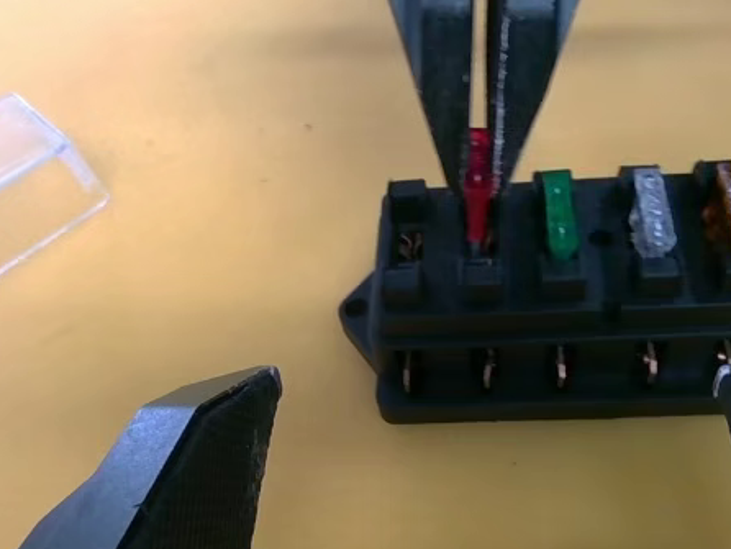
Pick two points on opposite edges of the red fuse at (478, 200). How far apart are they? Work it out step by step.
True size ≈ 2.2 cm
Opposite edges: (478, 128), (478, 245)
Size in the image = 245 − 128 = 117 px
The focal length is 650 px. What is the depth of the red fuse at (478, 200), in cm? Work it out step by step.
Depth = focal length × true size ÷ size in the image = 650 × 2.2 ÷ 117 = 12.2 cm
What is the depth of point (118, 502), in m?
0.062
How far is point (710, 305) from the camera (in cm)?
12.3
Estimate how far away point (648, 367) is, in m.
0.132
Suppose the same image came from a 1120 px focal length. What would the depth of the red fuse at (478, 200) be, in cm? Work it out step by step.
Depth = focal length × true size ÷ size in the image = 1120 × 2.2 ÷ 117 = 21.1 cm
